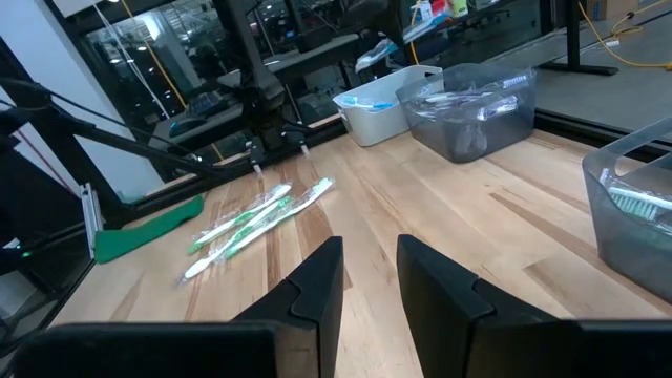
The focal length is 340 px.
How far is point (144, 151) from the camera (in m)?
0.668
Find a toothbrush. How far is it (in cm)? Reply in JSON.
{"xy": [280, 189], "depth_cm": 57.5}
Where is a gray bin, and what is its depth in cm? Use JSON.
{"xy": [465, 130], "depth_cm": 44.4}
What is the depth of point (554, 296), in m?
0.251
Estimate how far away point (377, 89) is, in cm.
71.6
